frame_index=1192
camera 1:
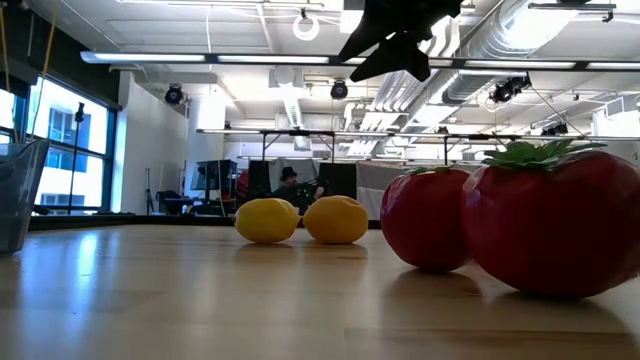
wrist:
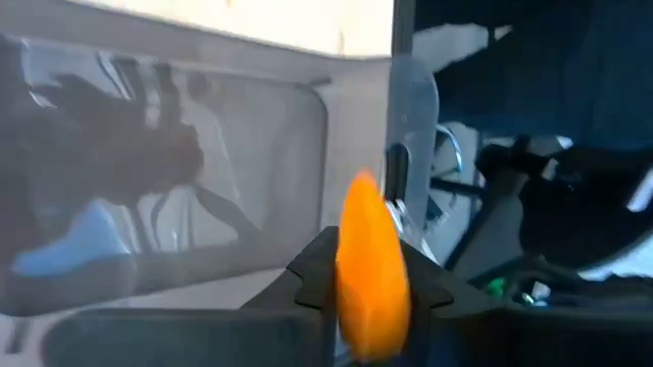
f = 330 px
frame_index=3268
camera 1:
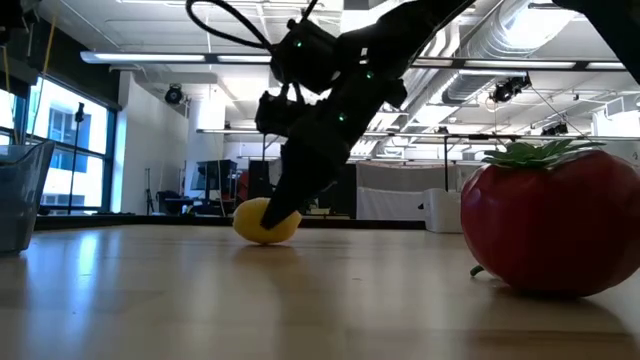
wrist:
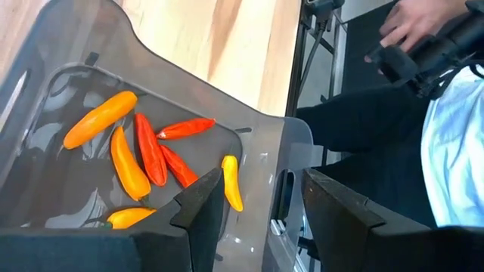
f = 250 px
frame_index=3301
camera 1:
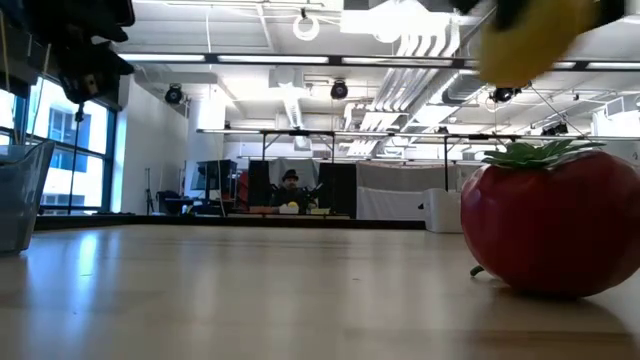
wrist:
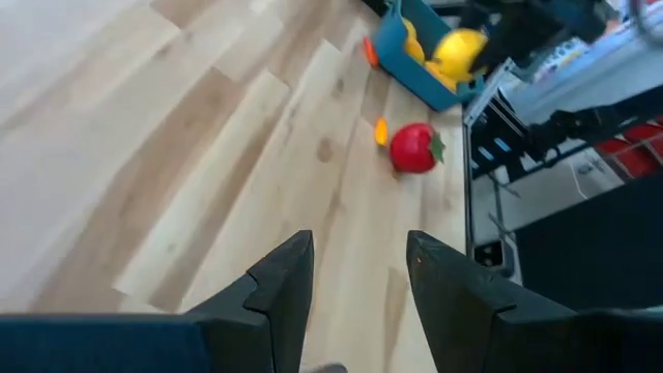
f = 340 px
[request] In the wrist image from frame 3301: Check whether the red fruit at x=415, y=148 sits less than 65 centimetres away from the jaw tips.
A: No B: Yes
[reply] B
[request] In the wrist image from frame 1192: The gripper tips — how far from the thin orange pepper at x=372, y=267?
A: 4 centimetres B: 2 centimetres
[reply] A
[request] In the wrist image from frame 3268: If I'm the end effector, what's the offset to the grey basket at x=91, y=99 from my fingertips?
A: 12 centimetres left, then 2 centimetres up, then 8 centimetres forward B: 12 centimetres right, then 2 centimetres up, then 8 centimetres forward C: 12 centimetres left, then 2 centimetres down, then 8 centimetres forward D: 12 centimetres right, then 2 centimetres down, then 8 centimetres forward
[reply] A
